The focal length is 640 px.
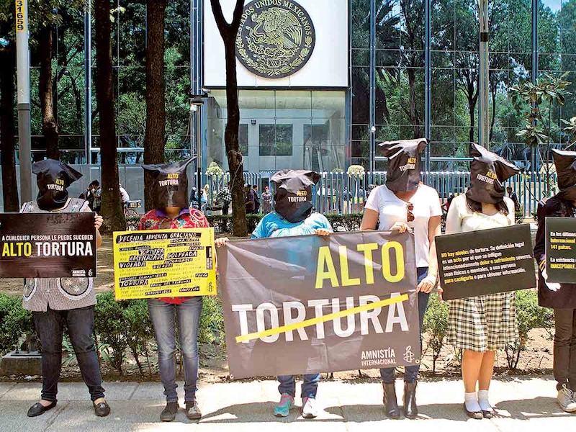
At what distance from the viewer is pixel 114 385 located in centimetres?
615

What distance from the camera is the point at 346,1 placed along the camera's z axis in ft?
122

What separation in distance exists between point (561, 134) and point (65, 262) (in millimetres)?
37770

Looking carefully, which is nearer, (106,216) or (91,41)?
(106,216)

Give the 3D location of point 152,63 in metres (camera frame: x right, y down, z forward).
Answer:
(-2.54, -2.86, 12.05)

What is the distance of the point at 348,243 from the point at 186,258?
4.37 ft

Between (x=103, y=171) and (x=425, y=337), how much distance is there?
12.2 metres

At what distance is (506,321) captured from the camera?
16.9ft

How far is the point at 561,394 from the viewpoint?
546 cm

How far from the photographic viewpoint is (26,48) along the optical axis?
22.1 ft

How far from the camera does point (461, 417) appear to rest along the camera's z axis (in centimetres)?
525

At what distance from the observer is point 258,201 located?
27.4 m

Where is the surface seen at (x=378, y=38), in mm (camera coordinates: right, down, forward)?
(5283, -10377, 37656)

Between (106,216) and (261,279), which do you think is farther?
(106,216)

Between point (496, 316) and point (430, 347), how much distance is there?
1.55 meters

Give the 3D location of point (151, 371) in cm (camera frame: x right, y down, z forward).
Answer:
(-138, 157, 653)

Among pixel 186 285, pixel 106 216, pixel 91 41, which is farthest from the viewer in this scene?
pixel 91 41

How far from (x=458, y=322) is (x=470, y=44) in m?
35.9

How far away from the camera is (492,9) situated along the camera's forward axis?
38.8 meters

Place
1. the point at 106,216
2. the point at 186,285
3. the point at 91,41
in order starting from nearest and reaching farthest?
the point at 186,285, the point at 106,216, the point at 91,41

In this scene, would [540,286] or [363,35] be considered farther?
[363,35]

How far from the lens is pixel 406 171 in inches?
205

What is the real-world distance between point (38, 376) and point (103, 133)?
1194 cm
